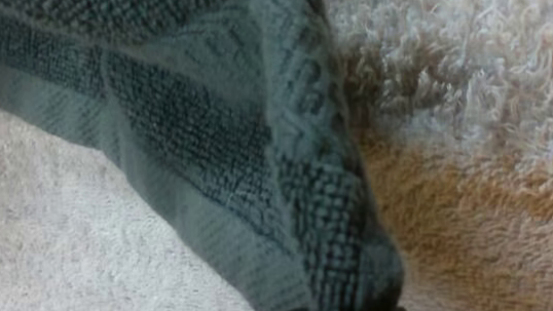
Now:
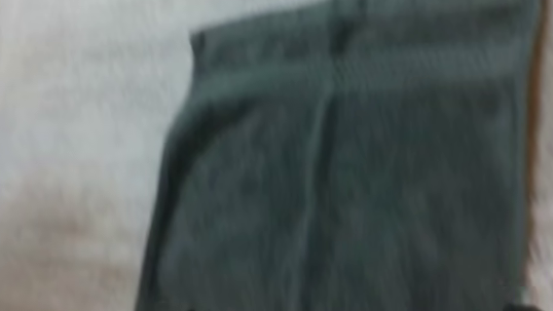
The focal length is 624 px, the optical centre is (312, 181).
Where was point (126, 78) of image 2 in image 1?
out of view
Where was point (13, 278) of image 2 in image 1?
out of view
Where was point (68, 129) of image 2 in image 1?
out of view
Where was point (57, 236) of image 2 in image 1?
out of view
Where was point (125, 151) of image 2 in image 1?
out of view
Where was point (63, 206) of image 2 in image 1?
out of view
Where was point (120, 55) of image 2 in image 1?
out of view
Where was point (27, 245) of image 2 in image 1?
out of view
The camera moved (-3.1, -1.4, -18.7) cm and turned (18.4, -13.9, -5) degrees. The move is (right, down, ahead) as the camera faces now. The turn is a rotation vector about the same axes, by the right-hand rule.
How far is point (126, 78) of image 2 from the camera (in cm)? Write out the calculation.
Same point in image 1: out of view, so can't triangulate
Estimated depth ≈ 55.8 cm
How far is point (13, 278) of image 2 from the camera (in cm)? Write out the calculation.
Same point in image 1: out of view, so can't triangulate
Estimated depth ≈ 60.5 cm
